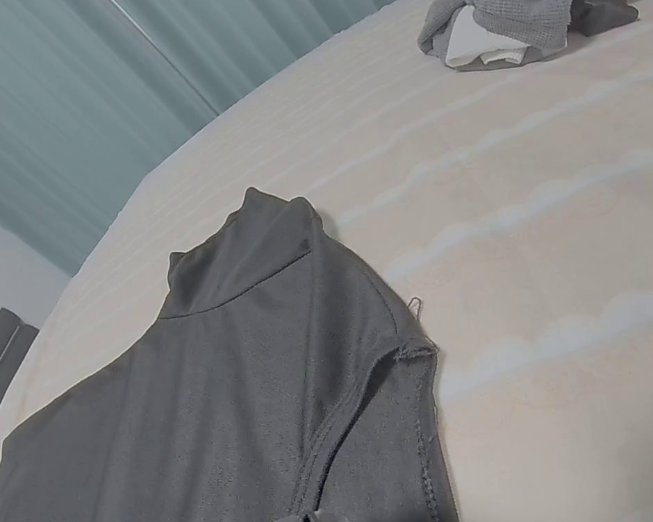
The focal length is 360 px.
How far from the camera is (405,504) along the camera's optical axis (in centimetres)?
11.2

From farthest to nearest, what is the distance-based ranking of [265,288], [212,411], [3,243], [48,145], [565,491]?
1. [3,243]
2. [48,145]
3. [265,288]
4. [212,411]
5. [565,491]

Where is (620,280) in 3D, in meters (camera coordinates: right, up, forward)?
(0.123, -0.003, 0.128)

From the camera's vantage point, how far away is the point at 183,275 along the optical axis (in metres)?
0.340

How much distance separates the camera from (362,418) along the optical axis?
148mm

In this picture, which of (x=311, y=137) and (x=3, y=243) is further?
(x=3, y=243)

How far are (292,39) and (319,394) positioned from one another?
1514mm

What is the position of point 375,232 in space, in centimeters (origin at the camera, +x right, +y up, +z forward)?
(3.2, 1.9, 24.1)

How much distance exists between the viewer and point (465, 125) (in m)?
0.274

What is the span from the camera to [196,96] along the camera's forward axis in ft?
4.907

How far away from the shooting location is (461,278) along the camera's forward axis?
0.576ft

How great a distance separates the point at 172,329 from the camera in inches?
11.79

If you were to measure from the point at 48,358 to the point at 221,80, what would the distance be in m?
1.294

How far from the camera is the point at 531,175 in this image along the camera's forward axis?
197 millimetres

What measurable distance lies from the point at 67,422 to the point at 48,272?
246.7 cm

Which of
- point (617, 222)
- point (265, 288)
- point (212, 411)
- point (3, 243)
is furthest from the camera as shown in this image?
point (3, 243)

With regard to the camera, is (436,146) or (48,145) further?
(48,145)

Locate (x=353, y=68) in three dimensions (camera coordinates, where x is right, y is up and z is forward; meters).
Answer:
(0.050, 0.342, 0.617)

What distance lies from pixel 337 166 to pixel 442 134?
0.106 m

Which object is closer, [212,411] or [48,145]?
[212,411]

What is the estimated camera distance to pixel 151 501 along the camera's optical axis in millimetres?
173

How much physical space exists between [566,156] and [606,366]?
135 mm

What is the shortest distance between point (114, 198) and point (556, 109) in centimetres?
212.2
